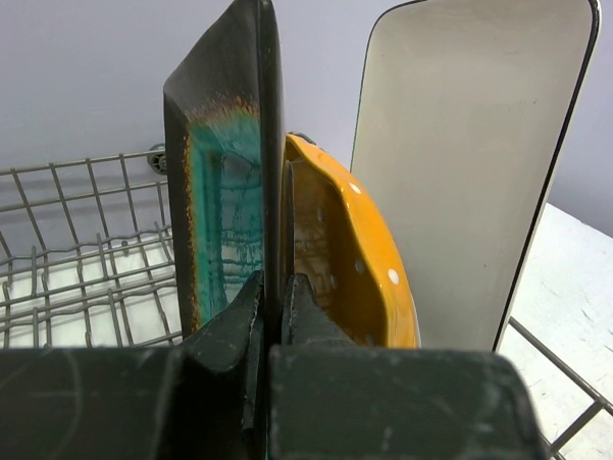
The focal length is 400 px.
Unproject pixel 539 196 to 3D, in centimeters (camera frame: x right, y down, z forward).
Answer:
(11.2, -1.6, 19.4)

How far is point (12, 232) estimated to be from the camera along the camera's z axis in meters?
0.36

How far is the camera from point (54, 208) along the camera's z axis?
1.214 ft

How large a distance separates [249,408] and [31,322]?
0.33m

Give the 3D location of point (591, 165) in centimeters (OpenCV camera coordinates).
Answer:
(39.0, -8.8, 55.4)

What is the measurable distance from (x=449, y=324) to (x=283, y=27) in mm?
315

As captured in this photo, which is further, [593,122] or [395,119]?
[593,122]

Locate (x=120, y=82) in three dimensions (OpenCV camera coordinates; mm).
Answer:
(-162, -129, 345)

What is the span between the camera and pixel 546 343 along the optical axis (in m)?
0.36

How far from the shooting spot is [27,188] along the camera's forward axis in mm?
350

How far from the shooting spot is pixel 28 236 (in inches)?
14.56

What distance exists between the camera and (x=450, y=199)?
0.24 meters

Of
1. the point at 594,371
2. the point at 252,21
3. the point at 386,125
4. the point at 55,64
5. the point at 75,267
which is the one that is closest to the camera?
the point at 252,21

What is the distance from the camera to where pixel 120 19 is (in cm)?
31.9

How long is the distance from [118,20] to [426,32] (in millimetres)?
241

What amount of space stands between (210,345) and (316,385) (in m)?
0.05

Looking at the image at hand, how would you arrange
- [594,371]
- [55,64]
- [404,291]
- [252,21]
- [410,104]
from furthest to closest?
[594,371] → [55,64] → [410,104] → [404,291] → [252,21]

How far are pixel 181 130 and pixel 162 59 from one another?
0.619ft

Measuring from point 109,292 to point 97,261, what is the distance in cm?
5.4

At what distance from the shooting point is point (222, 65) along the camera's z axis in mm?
131

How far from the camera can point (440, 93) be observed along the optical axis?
0.799ft

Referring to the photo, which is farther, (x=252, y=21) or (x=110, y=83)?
(x=110, y=83)

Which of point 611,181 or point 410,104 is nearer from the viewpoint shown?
point 410,104
